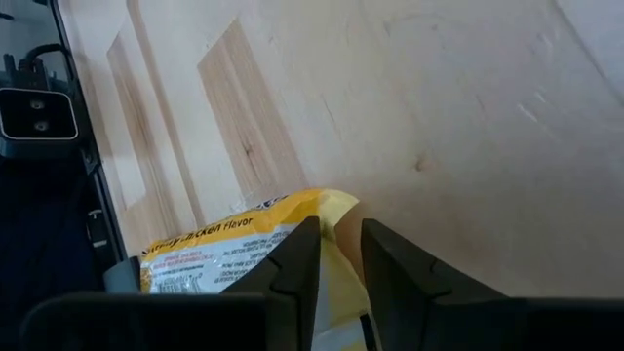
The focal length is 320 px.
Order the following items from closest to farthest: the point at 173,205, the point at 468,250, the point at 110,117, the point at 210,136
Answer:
the point at 468,250
the point at 210,136
the point at 173,205
the point at 110,117

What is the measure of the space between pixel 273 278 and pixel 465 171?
6.7 cm

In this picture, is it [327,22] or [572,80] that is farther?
[327,22]

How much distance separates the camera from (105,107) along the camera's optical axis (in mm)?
242

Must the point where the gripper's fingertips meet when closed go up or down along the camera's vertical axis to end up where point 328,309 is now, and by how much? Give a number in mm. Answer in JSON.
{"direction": "down", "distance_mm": 27}

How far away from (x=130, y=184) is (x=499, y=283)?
0.229 metres

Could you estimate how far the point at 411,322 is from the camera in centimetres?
6.6

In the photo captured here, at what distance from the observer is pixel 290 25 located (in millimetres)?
131

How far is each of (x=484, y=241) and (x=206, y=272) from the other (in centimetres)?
10.0

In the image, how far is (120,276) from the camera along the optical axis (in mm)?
230

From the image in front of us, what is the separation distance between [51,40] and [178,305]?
375 millimetres

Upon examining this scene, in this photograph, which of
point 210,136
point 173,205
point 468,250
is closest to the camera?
point 468,250

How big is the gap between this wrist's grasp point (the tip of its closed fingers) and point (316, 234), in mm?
21

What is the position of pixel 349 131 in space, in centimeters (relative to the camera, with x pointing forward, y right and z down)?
(11.9, 1.4, -1.7)

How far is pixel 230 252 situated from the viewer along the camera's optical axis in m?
0.121

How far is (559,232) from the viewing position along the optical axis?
0.276 ft

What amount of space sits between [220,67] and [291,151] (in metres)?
0.062

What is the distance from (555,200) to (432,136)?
37 mm

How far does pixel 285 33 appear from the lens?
133 mm

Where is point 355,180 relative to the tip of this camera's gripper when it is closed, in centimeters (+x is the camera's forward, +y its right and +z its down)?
(1.0, 0.6, -1.7)

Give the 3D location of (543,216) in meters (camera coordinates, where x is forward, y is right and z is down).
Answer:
(0.086, 0.063, 0.011)

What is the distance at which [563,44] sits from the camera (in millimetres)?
81

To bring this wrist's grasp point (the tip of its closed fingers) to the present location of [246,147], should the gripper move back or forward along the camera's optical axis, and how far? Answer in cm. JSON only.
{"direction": "forward", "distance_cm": 4.3}

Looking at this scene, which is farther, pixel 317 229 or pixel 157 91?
pixel 157 91

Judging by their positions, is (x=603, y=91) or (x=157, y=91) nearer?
(x=603, y=91)

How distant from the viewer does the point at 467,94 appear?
95mm

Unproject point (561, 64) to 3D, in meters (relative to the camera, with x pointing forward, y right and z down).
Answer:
(0.081, 0.064, -0.029)
